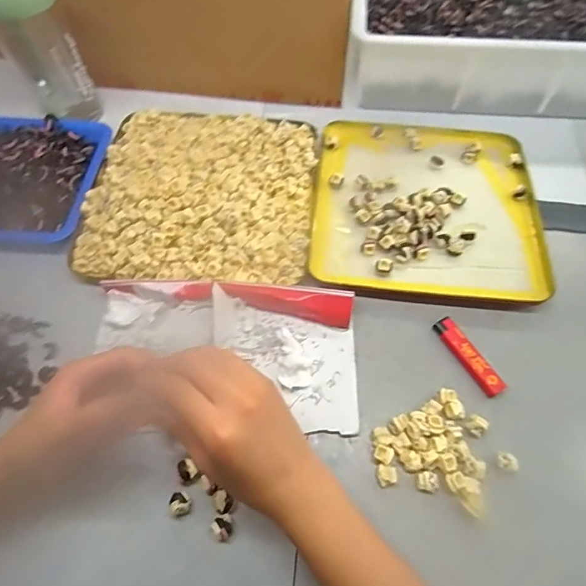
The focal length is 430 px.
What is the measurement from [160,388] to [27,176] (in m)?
0.328

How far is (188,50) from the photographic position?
21.21 inches

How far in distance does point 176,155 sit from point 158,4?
0.633 feet

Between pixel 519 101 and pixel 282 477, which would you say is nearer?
pixel 282 477

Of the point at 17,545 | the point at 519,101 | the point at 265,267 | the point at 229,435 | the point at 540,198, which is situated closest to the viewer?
the point at 229,435

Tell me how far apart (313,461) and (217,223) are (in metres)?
0.253

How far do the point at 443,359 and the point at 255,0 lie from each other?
17.58 inches

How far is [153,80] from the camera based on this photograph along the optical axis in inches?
22.47

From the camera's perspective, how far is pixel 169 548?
1.086 feet

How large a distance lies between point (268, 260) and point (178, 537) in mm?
241

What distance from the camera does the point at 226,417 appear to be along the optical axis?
0.268 meters

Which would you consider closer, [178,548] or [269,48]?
[178,548]

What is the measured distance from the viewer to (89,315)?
417 millimetres

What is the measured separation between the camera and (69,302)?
1.388 feet

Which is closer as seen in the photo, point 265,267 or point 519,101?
point 265,267

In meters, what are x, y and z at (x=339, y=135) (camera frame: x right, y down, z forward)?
(0.057, -0.193, 0.524)

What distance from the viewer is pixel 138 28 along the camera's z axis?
521 mm

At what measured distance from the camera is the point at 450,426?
0.361 metres

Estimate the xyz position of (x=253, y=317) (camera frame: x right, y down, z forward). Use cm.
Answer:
(-3.7, 2.3, 41.4)

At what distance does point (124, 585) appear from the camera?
12.68 inches

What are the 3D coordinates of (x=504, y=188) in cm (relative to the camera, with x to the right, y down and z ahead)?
(24.0, -11.9, 48.2)

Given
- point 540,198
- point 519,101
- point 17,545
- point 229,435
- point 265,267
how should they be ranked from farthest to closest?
point 519,101 > point 540,198 > point 265,267 > point 17,545 > point 229,435

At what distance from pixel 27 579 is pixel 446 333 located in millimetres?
377
